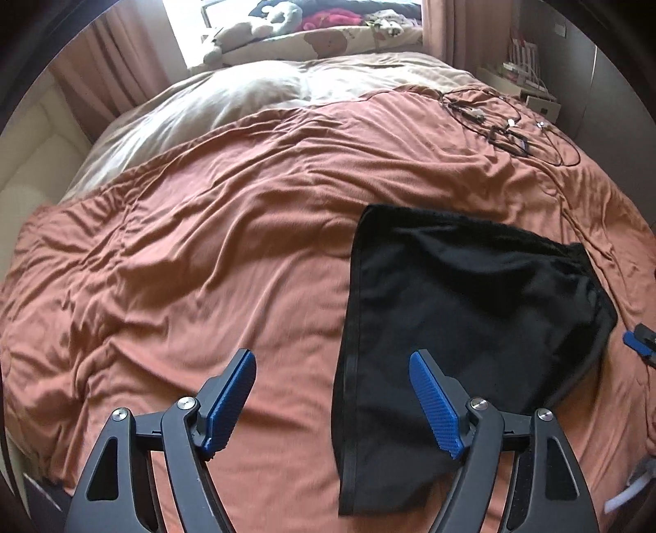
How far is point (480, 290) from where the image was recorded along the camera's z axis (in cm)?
22.8

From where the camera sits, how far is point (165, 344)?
0.26 meters

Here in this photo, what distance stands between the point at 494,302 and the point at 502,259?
5.7 cm

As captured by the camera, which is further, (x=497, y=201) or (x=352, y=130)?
(x=352, y=130)

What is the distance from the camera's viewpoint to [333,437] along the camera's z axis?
0.19 m

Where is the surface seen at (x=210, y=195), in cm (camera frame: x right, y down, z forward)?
(-19.4, -14.2, 36.0)

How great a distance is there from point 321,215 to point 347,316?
5.18 inches

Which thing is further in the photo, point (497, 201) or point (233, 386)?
point (497, 201)

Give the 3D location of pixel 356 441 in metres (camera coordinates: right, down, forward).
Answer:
(0.024, 0.140, 0.185)

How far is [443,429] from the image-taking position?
2.77 inches

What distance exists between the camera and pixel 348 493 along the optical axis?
0.518ft

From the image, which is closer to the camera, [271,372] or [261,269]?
[271,372]

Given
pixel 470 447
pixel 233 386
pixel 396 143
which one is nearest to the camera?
pixel 470 447

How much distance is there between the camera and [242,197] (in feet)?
1.05

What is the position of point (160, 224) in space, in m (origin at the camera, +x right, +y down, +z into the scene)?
(-0.285, -0.097, 0.346)

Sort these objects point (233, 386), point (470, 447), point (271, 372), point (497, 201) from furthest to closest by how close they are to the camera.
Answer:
point (497, 201) > point (271, 372) > point (233, 386) > point (470, 447)

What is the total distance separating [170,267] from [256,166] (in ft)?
0.72

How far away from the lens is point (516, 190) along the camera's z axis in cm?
28.1

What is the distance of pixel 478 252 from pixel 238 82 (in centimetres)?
75.6

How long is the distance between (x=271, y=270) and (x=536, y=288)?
0.31 meters

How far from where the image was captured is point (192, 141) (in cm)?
45.4

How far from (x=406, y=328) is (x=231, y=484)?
0.24 meters

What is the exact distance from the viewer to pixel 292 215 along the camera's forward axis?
30.6cm
